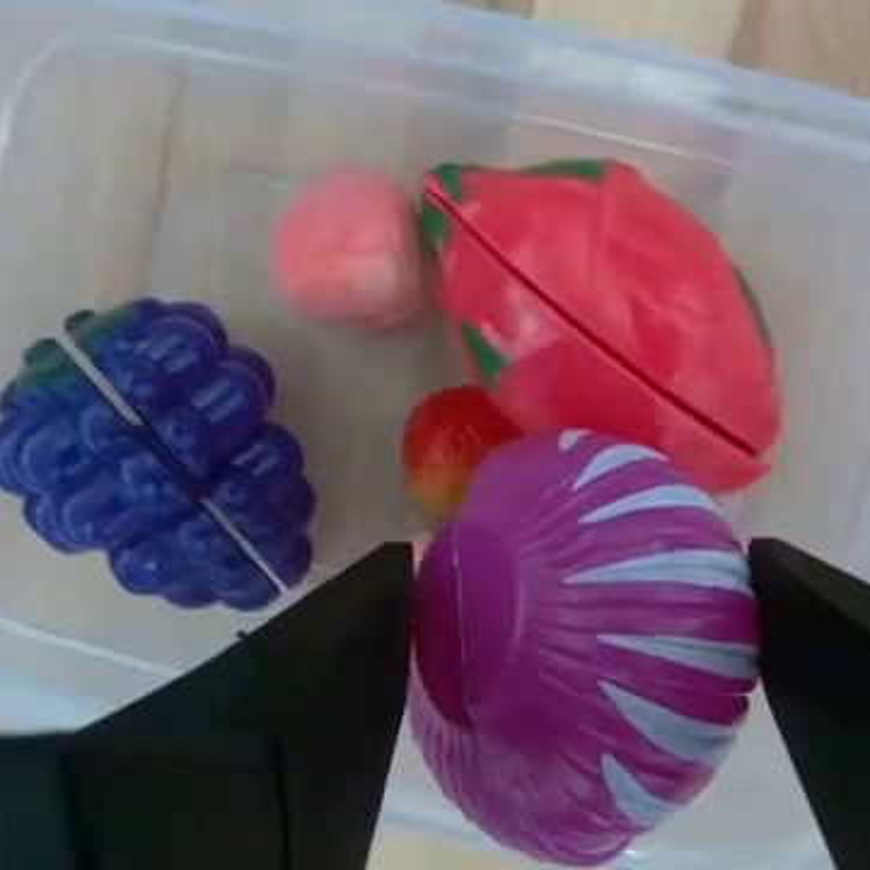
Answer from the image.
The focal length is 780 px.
The real width of the small pink ball at (x=351, y=247) is roughly three centimetres.
The real-world distance between the small pink ball at (x=351, y=247) and the magenta striped toy vegetable at (x=583, y=634) is approximately eight centimetres.
Of the small pink ball at (x=351, y=247) and the magenta striped toy vegetable at (x=583, y=634), the camera is farther from the small pink ball.
